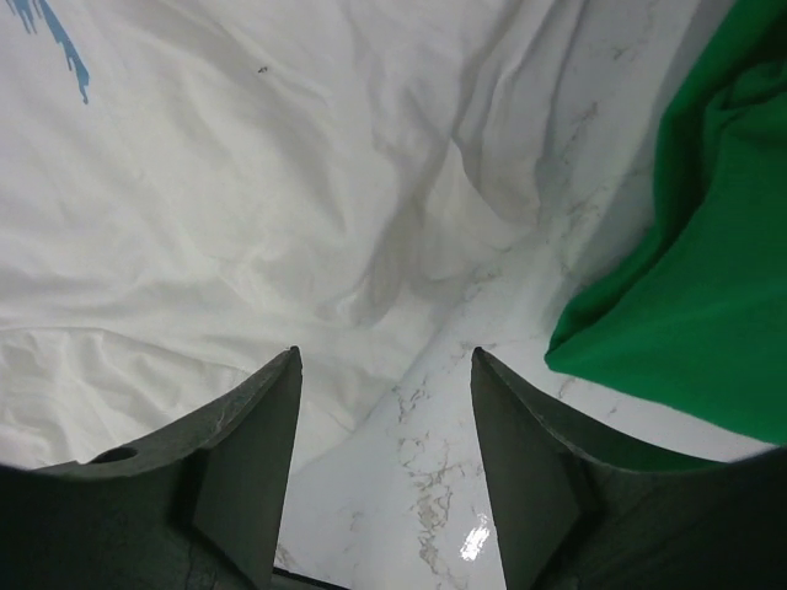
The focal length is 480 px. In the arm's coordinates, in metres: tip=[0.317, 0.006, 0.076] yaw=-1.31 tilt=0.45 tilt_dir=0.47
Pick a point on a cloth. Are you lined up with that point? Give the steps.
Cloth: pixel (681, 331)
Where the gripper would land: (401, 284)
Error right in the picture ≈ 0.097 m
Error up in the picture ≈ 0.003 m
Picture right, in the arm's axes = (cos(yaw), sin(yaw)) = (cos(-1.31), sin(-1.31)) = (0.258, -0.966)
Picture up, in the arm's axes = (-sin(yaw), cos(yaw)) = (0.966, 0.258)
Move = error right × picture right + error up × picture up = 0.097 × (0.258, -0.966) + 0.003 × (0.966, 0.258) = (0.028, -0.093) m
New position = tip + move = (0.317, 0.006) + (0.028, -0.093) = (0.345, -0.087) m
Length of the move = √(0.028² + (-0.093)²) = 0.097 m
Lined up (within 0.02 m)? 0.097 ≥ 0.02, so no
